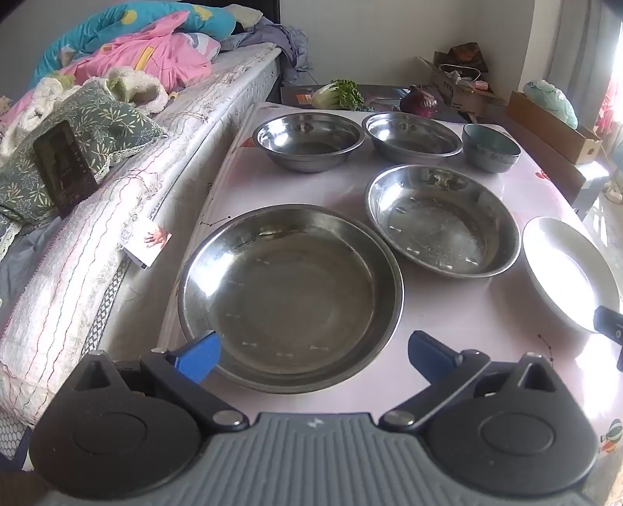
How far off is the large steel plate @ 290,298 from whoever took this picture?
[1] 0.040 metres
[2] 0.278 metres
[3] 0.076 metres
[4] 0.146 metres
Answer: 2
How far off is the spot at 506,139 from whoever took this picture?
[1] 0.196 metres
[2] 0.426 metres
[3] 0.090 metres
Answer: 2
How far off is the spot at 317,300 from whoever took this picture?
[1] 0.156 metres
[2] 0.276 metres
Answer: 2
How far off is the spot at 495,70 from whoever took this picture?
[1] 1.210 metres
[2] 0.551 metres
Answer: 1
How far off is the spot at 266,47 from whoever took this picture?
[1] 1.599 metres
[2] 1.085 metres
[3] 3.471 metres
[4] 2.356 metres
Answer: 2
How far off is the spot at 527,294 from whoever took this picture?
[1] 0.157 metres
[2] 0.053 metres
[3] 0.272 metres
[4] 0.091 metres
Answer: 3
